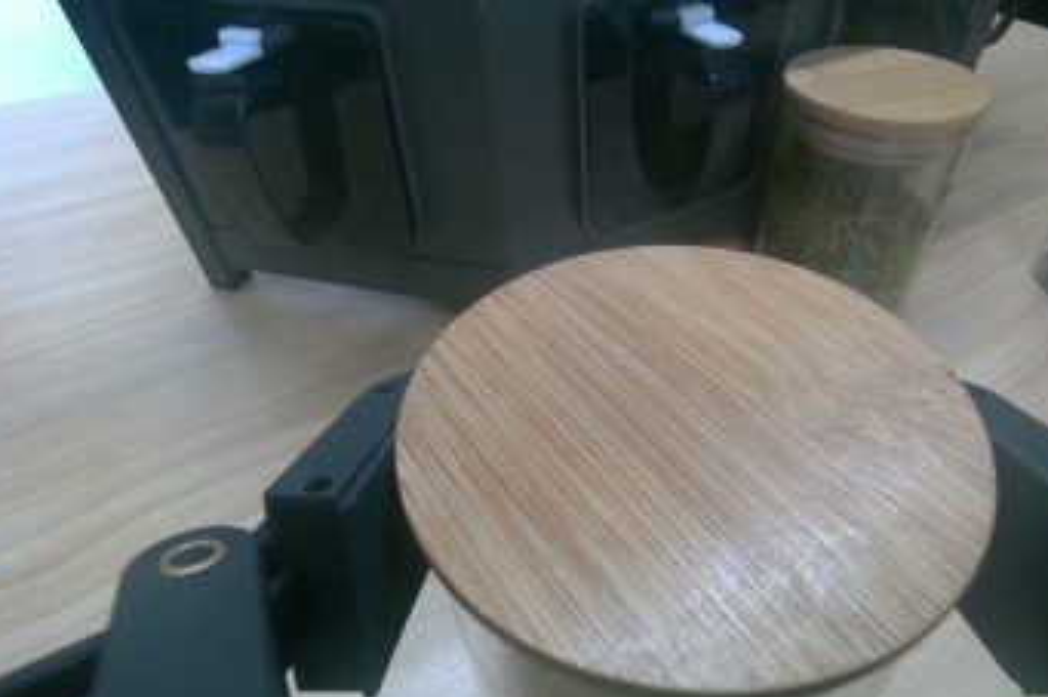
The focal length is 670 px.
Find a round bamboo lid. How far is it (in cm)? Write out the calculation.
Pixel: (880, 93)
Edges: (784, 82), (988, 104)
Apparent size = sqrt((988 - 784)**2 + (104 - 82)**2) = 205 px
Actual size ~ 5.6 cm
Distance from the camera = focal length * actual size / apparent size = 670 * 5.6 / 205 = 18.3 cm
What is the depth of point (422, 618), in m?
0.149
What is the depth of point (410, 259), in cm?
21.3
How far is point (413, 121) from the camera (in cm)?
17.9
